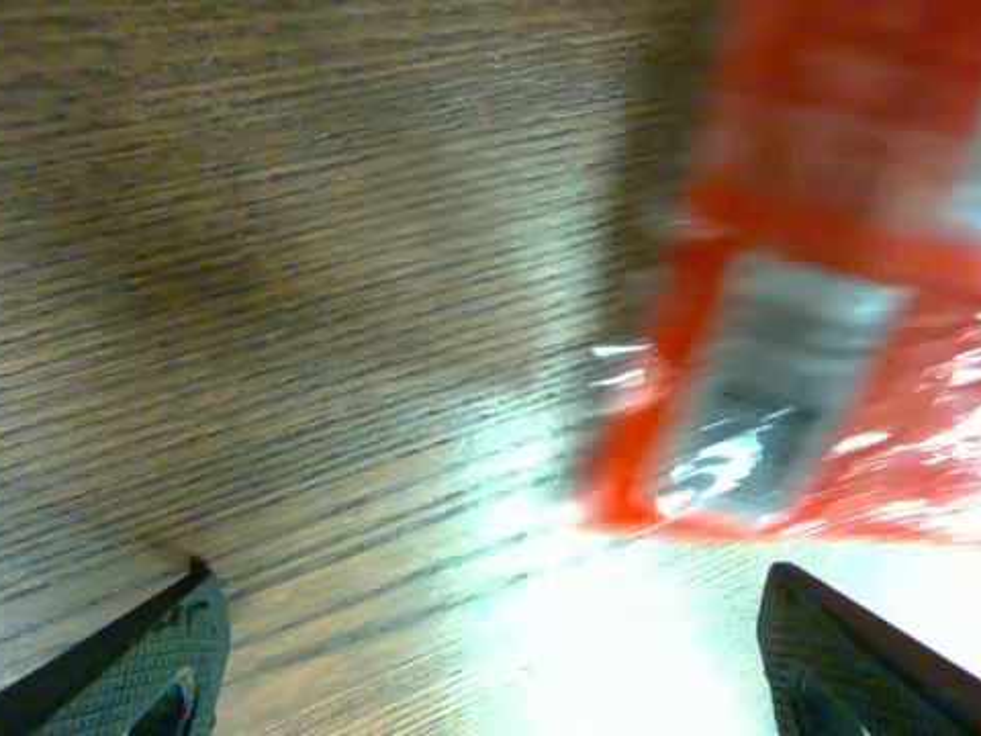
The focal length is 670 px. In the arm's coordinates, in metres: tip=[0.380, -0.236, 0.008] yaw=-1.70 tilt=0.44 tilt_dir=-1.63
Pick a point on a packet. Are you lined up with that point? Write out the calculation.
Packet: at (822, 307)
Going straight down, the gripper lands at: (443, 528)
Gap right in the picture ≈ 0.069 m
Gap up in the picture ≈ 0.032 m
Picture right, in the arm's axes = (cos(yaw), sin(yaw)) = (cos(-1.70), sin(-1.70)) = (-0.129, -0.992)
Picture up, in the arm's axes = (-sin(yaw), cos(yaw)) = (0.992, -0.129)
Move = gap right × picture right + gap up × picture up = 0.069 × (-0.129, -0.992) + 0.032 × (0.992, -0.129) = (0.023, -0.073) m
New position = tip + move = (0.380, -0.236) + (0.023, -0.073) = (0.403, -0.309) m
Length of the move = √(0.023² + (-0.073)²) = 0.077 m
Lined up (within 0.02 m)? 0.077 ≥ 0.02, so no
